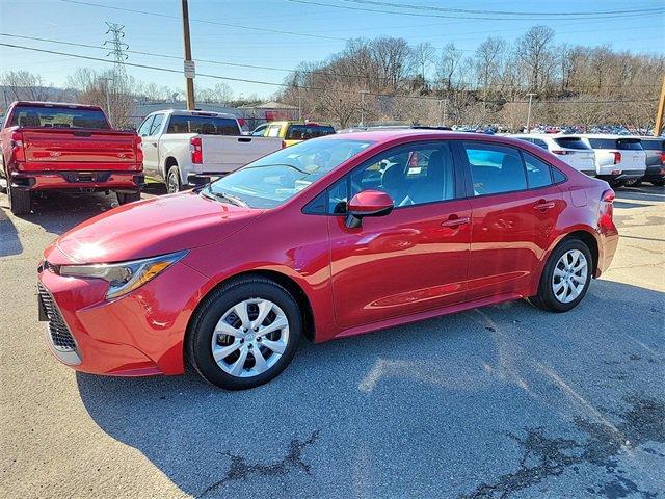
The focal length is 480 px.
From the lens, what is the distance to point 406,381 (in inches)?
124

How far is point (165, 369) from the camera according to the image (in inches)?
109

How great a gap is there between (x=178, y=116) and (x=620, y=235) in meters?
9.03

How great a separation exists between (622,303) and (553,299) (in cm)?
102

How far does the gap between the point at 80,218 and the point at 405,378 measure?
6.78 meters

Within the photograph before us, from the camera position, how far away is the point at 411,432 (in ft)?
8.59

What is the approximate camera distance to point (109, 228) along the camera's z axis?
308 cm

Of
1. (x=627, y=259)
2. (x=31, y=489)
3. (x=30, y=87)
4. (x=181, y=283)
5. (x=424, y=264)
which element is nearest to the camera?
(x=31, y=489)

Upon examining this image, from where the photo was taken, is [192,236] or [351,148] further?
[351,148]

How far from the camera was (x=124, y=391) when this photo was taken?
2.95 metres

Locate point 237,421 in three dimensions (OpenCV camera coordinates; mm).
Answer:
(-536, 970, 2684)

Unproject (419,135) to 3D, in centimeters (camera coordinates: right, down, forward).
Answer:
(67, -88, 368)

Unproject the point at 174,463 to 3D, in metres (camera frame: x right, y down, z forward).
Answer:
(-0.79, 1.06, 2.36)

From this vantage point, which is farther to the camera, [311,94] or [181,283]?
[311,94]

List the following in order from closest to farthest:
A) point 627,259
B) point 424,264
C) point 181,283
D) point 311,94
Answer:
1. point 181,283
2. point 424,264
3. point 627,259
4. point 311,94

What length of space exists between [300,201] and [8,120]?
28.3ft

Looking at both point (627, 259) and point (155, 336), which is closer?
point (155, 336)

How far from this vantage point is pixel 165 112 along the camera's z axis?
10.6 metres

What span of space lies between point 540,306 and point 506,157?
1.43m

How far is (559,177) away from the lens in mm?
4293

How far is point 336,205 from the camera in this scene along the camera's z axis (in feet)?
10.4

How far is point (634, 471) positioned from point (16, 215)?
8.93m

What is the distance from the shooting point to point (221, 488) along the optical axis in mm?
2201
